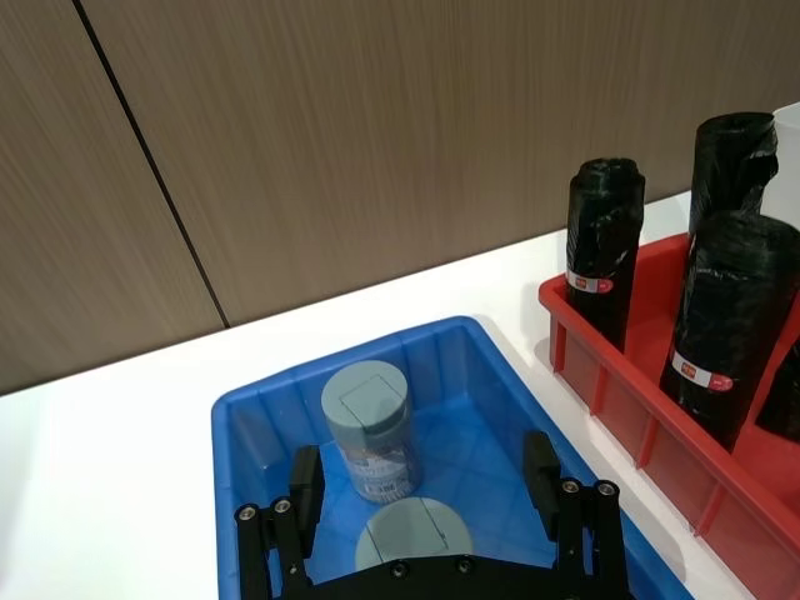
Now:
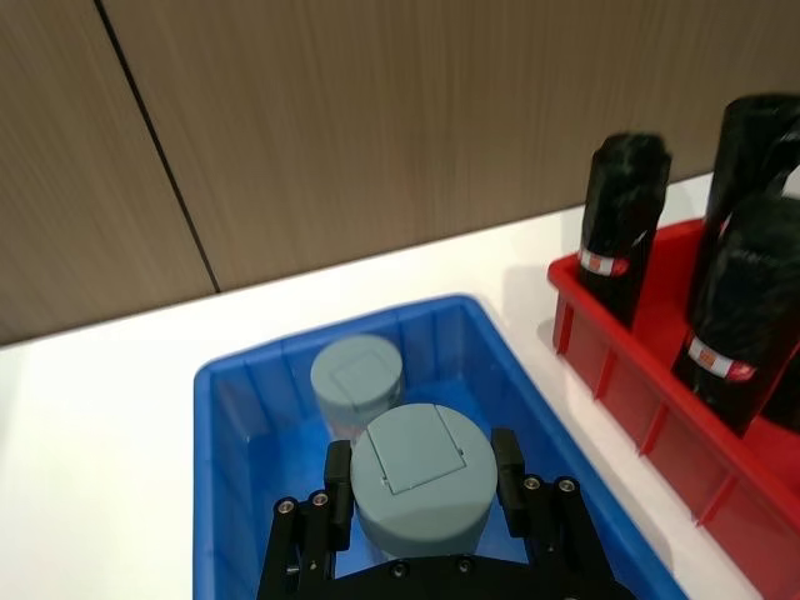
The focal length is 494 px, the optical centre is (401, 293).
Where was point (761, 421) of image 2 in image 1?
[754, 430]
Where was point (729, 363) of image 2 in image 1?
[708, 374]
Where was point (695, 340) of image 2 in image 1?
[676, 354]
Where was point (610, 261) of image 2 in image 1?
[595, 281]
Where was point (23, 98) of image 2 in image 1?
[42, 156]
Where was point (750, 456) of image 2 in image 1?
[734, 464]
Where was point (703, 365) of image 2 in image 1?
[686, 377]
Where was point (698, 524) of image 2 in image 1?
[695, 534]
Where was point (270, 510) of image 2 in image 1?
hidden
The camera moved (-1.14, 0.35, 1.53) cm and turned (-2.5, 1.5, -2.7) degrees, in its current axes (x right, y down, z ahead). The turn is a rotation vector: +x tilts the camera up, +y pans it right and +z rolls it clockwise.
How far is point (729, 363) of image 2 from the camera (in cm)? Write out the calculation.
In image 1: (708, 374)
Lens distortion: small
Corrected for the turn = (708, 374) rotated by (2.5, -1.5, 2.7) degrees = (685, 365)
Disparity in x = 685 - 729 = -44 px
Pixels from centre = 685 - 401 = 284 px
Depth = (focal length * move right - pixels from centre * move ahead) / disparity = (494 * (-1.14) - 284 * 1.53) / (-44) = (-563.16 - 434.52) / (-44) = -997.68 / (-44) = 22.7 cm
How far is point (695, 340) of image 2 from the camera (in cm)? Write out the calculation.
In image 1: (676, 354)
Lens distortion: small
Corrected for the turn = (676, 354) rotated by (2.5, -1.5, 2.7) degrees = (655, 344)
Disparity in x = 655 - 695 = -40 px
Pixels from centre = 655 - 401 = 254 px
Depth = (focal length * move right - pixels from centre * move ahead) / disparity = (494 * (-1.14) - 254 * 1.53) / (-40) = (-563.16 - 388.62) / (-40) = -951.78 / (-40) = 23.8 cm
